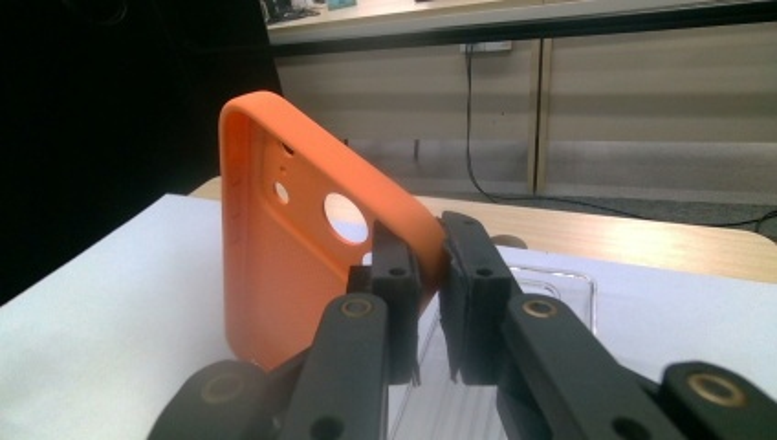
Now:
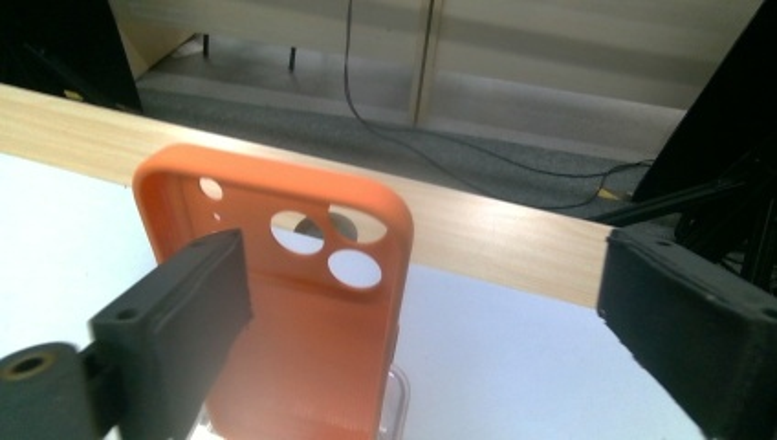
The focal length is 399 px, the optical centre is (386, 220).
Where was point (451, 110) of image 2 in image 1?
[569, 176]
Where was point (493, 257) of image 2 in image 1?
[636, 255]
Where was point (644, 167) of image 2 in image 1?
out of view
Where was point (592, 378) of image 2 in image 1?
[733, 319]
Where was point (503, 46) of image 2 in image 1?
[614, 111]
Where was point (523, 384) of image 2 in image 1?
[674, 322]
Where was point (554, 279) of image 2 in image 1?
[691, 267]
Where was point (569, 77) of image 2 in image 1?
[690, 129]
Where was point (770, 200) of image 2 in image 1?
out of view
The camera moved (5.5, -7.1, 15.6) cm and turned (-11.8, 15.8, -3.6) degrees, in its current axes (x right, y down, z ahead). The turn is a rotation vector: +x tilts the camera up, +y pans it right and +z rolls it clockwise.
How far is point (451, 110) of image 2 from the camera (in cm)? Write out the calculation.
In image 1: (569, 176)
Lens distortion: small
With the camera's turn undone = (569, 176) rotated by (11.8, -15.8, 3.6) degrees = (457, 105)
Parallax in x = 457 - 451 = 6 px, too small to triangulate
Depth: about 162.8 cm
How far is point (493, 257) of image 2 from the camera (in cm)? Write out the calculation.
In image 1: (636, 255)
Lens distortion: small
With the camera's turn undone = (636, 255) rotated by (11.8, -15.8, 3.6) degrees = (502, 183)
Parallax in y = 183 - 257 = -74 px
Pixels from centre = 183 - 220 = -37 px
Depth = (focal length * move down - pixels from centre * move ahead) / parallax = (399 * (-7.1) - (-37) * 15.6) / (-74) = (-2832.9 - (-577.2)) / (-74) = -2255.7 / (-74) = 30.5 cm
